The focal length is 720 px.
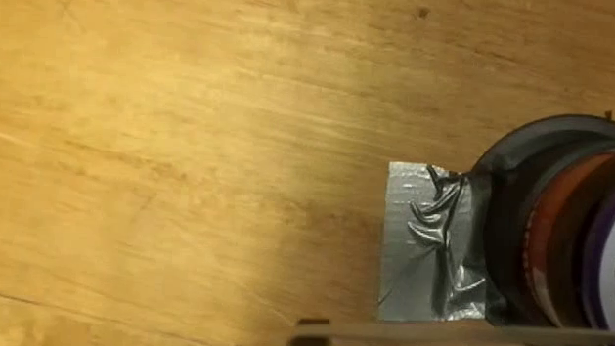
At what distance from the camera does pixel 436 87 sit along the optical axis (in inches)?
12.36

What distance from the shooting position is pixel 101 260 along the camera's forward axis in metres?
0.324

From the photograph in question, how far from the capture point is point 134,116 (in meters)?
0.324

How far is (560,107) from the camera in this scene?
310mm

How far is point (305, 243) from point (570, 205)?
0.455ft

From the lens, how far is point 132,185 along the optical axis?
0.323 m

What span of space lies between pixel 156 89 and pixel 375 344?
0.482 feet

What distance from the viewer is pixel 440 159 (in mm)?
313

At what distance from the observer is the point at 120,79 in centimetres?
32.4

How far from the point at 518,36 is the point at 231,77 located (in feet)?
0.413

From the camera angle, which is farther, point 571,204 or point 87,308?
point 87,308

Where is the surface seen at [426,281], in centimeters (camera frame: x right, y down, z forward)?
(5.3, 4.8, 31.3)

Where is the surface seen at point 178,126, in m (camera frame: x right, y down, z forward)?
(-0.055, -0.019, 0.322)

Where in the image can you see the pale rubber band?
[422, 332]

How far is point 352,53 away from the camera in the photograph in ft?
1.039

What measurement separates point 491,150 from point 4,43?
8.39 inches

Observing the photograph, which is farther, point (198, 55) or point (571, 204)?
point (198, 55)
